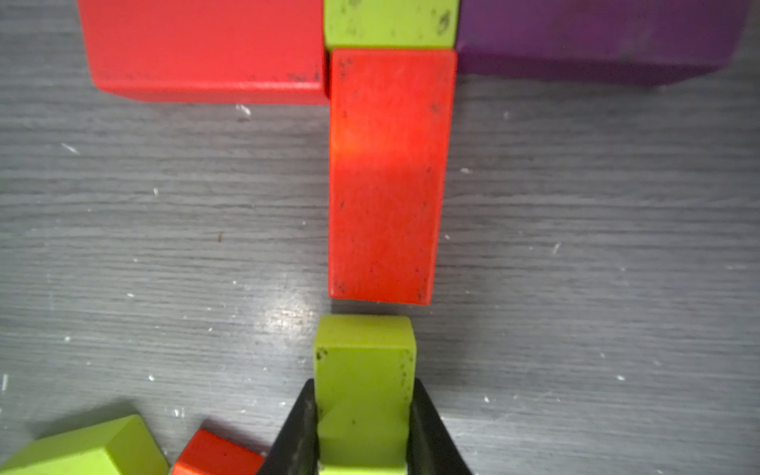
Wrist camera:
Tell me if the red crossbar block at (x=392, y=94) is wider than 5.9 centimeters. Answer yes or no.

No

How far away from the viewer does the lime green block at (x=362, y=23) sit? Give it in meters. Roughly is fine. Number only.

0.06

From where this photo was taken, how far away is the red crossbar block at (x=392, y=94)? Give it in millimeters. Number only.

60

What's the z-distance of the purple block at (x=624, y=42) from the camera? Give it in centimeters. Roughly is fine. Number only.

6

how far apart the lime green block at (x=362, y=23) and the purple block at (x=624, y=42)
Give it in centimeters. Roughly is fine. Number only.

6

